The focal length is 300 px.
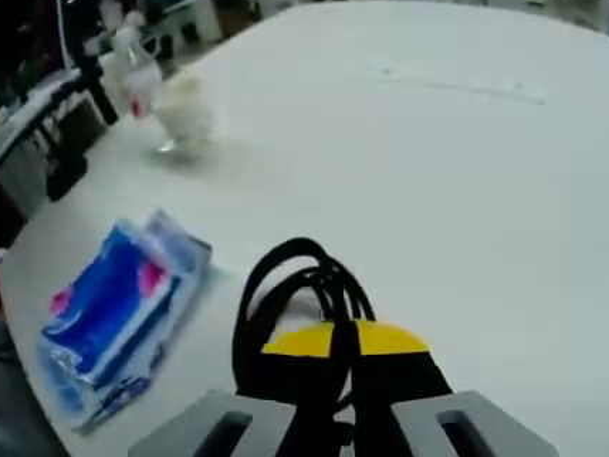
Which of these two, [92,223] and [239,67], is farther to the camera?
[239,67]

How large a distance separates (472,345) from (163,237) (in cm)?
24.1

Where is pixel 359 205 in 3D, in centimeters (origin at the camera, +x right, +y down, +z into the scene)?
(4.4, -1.9, 23.8)

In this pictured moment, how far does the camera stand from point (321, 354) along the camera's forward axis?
0.086m

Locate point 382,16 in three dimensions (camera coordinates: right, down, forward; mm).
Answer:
(181, -508, 576)

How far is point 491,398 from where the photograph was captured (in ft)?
0.419

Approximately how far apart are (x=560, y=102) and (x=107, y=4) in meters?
4.865

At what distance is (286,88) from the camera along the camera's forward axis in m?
0.400

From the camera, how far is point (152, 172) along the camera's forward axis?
0.344m

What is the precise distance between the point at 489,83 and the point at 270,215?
1.082ft

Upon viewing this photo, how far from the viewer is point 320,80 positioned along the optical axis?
1.298ft

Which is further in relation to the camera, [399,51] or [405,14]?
[405,14]

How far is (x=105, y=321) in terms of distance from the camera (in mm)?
197

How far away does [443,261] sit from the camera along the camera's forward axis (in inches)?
7.49

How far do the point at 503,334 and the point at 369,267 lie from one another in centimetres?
10.2

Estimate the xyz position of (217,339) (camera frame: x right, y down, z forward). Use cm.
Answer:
(-6.1, 7.8, 19.4)

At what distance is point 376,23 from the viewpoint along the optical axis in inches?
21.38

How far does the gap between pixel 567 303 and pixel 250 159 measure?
1.028ft

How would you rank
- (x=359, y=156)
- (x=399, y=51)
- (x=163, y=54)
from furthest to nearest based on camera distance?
(x=163, y=54)
(x=399, y=51)
(x=359, y=156)

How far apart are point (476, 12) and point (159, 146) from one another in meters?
0.803

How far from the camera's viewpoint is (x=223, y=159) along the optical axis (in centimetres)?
32.3

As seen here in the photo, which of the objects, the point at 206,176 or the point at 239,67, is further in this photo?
the point at 239,67

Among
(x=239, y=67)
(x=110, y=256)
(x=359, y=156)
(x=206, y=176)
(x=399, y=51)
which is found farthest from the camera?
(x=239, y=67)
